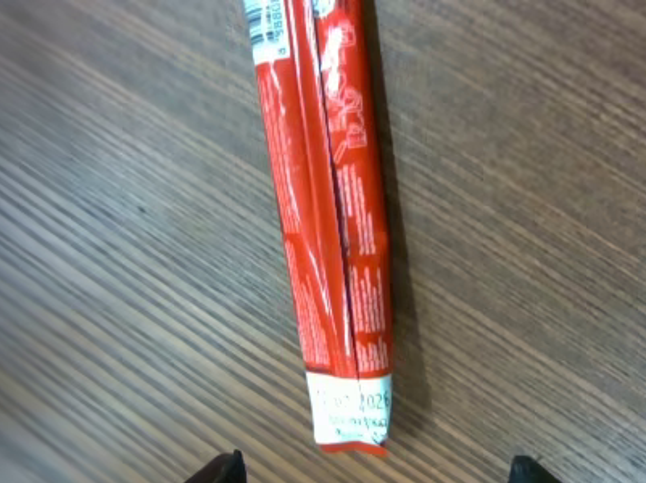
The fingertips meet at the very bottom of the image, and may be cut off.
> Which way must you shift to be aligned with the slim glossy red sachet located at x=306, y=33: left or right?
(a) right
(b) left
(b) left
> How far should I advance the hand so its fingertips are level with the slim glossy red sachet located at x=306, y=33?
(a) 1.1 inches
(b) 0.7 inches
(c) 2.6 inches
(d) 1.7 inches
(c) 2.6 inches
